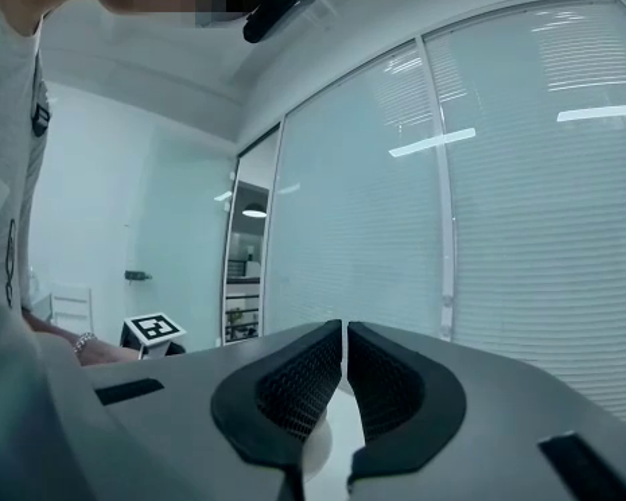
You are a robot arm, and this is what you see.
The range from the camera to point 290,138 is 1311mm.
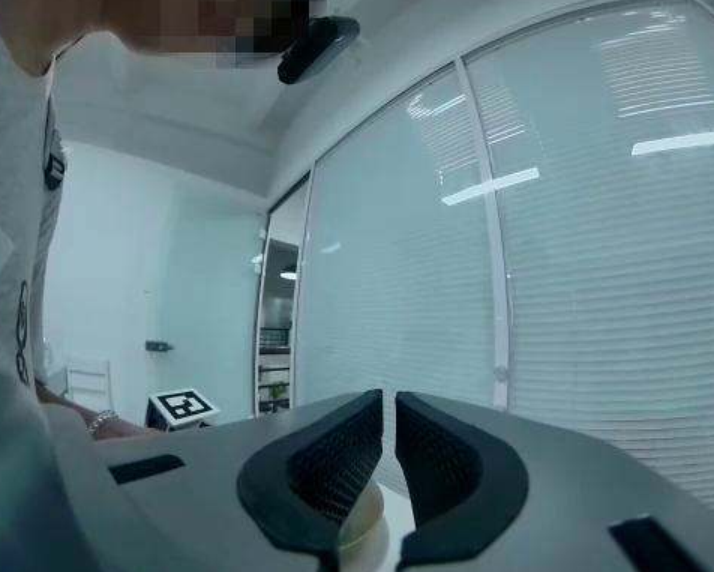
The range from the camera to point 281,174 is 1941mm.
